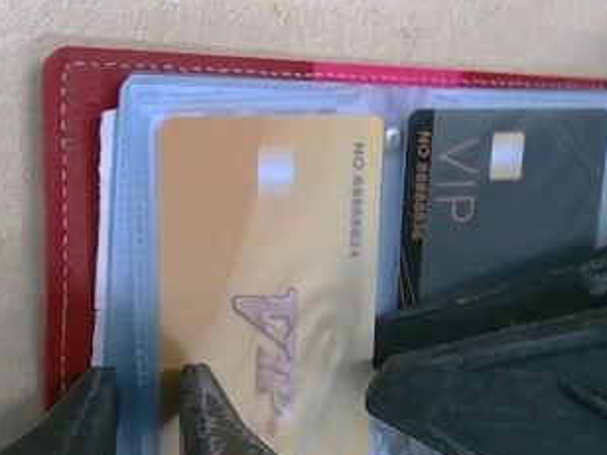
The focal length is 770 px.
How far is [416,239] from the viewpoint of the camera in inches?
7.12

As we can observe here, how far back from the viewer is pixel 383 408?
6.31 inches

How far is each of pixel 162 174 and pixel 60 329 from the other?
0.117 feet

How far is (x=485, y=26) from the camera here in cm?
19.6

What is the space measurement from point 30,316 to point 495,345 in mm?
90

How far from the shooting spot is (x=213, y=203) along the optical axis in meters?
0.147

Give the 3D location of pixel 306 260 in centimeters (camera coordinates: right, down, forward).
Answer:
(0.0, 0.7, 16.2)

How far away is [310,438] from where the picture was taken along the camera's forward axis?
0.559 feet

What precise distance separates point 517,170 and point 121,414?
0.365 feet

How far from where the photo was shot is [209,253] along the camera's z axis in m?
0.149

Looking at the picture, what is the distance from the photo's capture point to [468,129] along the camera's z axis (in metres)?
0.184

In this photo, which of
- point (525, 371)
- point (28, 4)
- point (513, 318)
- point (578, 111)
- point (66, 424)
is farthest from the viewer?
point (578, 111)

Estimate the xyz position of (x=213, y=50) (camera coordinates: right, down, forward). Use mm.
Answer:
(-18, -36, 155)

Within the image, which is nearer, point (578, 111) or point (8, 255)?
point (8, 255)

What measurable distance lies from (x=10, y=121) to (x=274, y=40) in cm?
5.9

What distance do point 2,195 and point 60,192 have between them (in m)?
0.010

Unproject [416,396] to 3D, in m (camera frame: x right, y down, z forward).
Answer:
(0.022, 0.034, 0.158)

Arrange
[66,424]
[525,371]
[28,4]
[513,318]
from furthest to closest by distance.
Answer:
[513,318], [525,371], [28,4], [66,424]

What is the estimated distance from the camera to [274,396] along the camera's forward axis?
0.163 m

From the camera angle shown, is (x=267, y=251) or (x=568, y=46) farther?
(x=568, y=46)

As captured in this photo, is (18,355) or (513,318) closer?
(18,355)

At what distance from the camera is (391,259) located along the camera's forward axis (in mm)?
180

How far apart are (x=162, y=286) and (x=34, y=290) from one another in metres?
0.024
